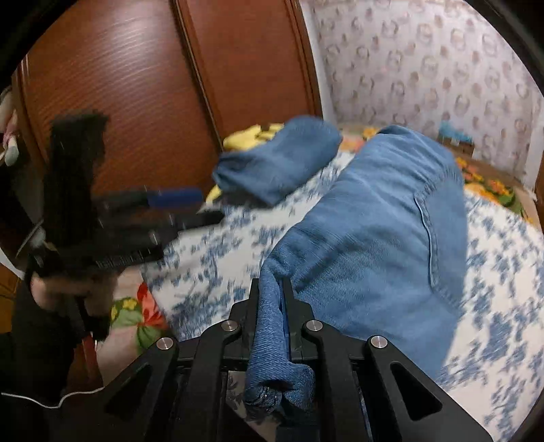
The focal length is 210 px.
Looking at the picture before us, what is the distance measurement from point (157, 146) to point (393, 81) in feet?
6.083

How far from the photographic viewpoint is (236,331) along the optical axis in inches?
3.10

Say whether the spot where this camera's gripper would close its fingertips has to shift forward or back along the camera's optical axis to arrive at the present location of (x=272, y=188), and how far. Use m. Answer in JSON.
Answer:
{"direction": "forward", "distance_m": 0.212}

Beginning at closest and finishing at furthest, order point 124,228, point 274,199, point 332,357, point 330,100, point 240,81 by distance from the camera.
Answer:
point 332,357 → point 124,228 → point 274,199 → point 240,81 → point 330,100

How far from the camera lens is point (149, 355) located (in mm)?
61

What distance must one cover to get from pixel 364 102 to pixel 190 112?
166.9 cm

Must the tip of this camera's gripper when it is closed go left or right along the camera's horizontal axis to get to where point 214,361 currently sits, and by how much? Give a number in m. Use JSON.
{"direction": "left", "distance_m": 0.019}

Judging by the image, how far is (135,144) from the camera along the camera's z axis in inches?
23.87

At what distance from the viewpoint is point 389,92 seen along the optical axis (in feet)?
4.357

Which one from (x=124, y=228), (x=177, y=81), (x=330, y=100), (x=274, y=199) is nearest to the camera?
(x=124, y=228)

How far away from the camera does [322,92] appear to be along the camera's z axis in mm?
1712

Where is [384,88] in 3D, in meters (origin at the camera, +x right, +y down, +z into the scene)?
(1.014, -1.293, 1.333)

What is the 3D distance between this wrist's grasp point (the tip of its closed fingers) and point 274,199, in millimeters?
233

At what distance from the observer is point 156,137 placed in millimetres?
652

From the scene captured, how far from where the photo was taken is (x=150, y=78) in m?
0.525

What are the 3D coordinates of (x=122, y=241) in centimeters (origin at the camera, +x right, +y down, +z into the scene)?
(-9.9, 0.4, 12.2)

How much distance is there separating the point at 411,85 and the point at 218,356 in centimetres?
206.1

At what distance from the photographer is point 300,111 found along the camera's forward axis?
3.496 feet

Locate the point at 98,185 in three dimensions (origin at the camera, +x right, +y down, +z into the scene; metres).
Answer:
(-0.599, -0.178, 0.562)

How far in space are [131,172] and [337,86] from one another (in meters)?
1.970

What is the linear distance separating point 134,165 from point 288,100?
0.831 m

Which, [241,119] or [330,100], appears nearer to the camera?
[241,119]

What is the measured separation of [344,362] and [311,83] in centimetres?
137.3

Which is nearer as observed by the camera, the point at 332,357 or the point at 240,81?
the point at 332,357

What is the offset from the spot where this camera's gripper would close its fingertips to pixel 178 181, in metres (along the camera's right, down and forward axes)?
(-0.363, -0.258, 0.661)

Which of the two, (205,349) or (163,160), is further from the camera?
(163,160)

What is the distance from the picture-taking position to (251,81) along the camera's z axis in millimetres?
783
